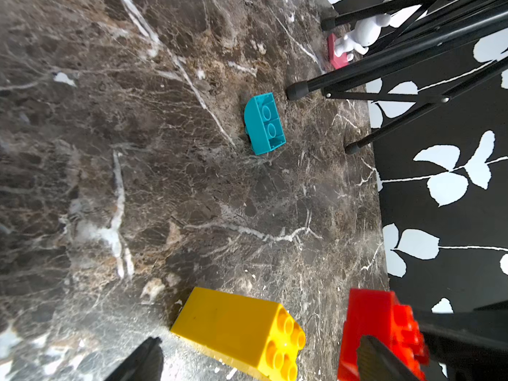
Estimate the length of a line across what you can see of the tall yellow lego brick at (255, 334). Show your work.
Real span ≈ 8.0 cm
Edges: (186, 302), (297, 354)
Span in the image = sqrt((297 - 186)^2 + (354 - 302)^2) = 123 px
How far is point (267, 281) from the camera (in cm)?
24.9
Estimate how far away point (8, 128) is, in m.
0.11
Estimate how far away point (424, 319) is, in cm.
12.6
